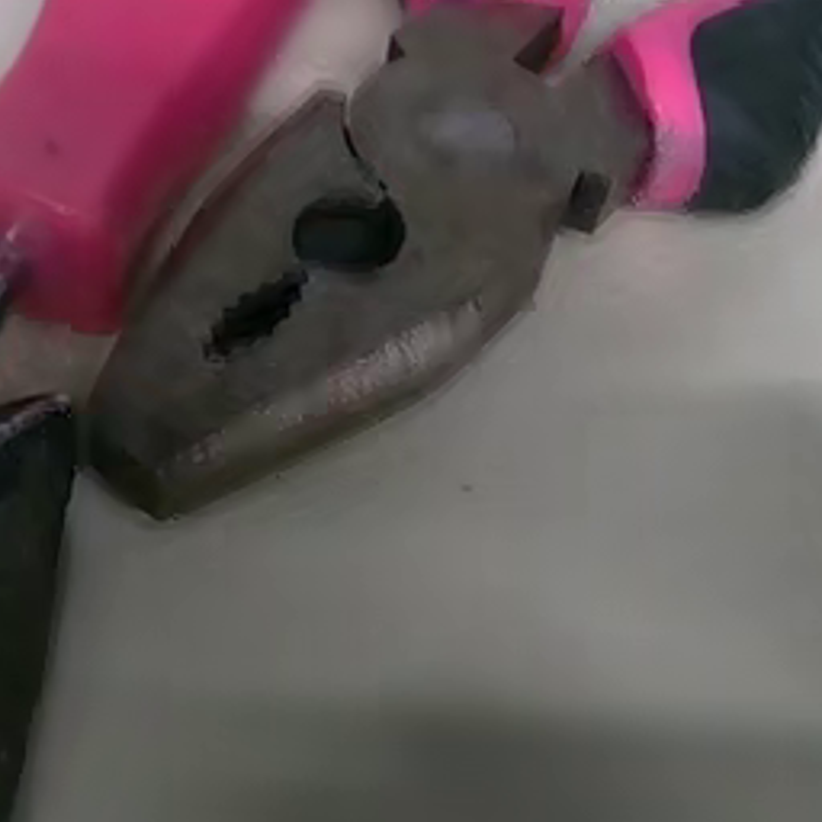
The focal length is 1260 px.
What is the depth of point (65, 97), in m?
0.10
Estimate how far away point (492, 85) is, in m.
0.11
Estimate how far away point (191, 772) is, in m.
0.09
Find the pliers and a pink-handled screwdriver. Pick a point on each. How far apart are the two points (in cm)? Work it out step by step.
Pliers: at (354, 264), depth ≈ 10.2 cm
Pink-handled screwdriver: at (40, 200), depth ≈ 9.9 cm
Difference across the image ≈ 2.5 cm
Depth difference = 10.2 − 9.9 = 0.3 cm
Distance = √(difference across the image² + depth difference²) = √(2.5² + 0.3²) = 2.5 cm
